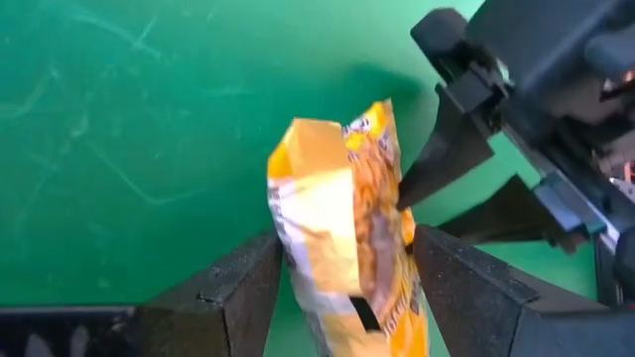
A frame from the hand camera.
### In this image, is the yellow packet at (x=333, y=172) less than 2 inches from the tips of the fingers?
Yes.

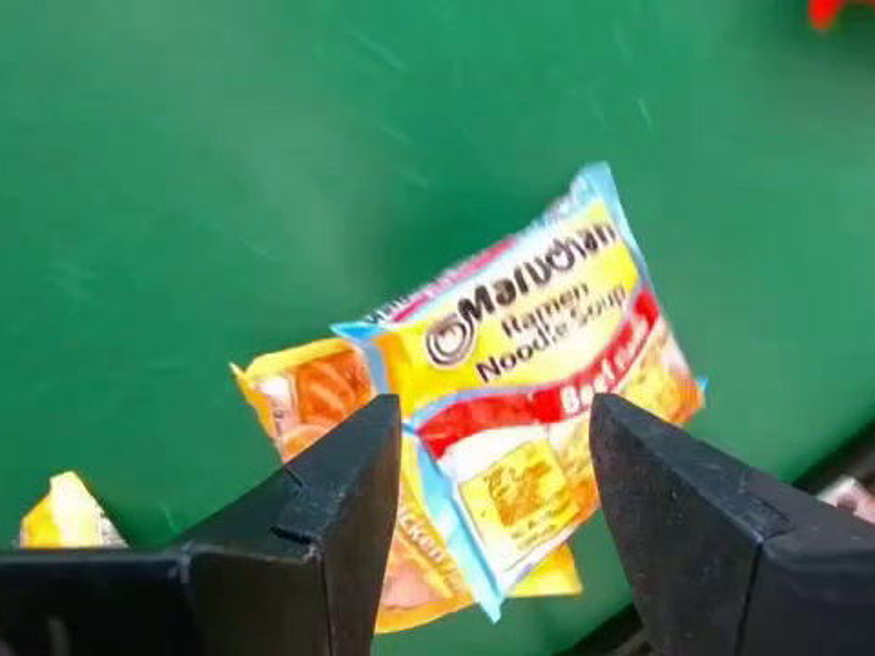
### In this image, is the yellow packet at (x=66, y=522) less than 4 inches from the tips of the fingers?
No.

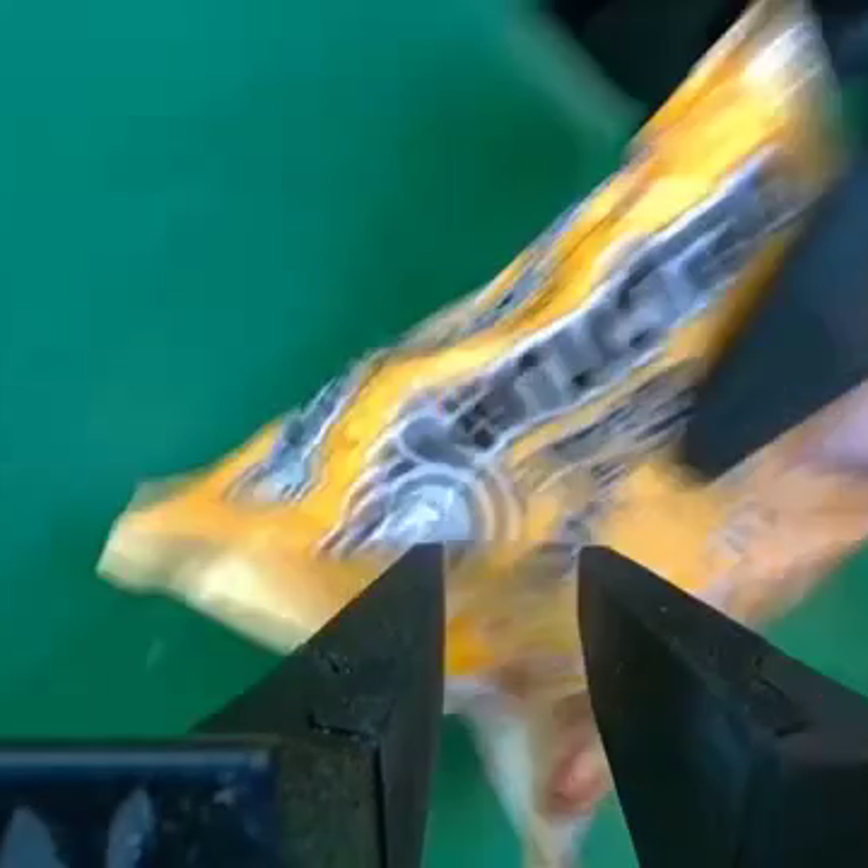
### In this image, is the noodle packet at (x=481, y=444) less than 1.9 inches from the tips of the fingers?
Yes.

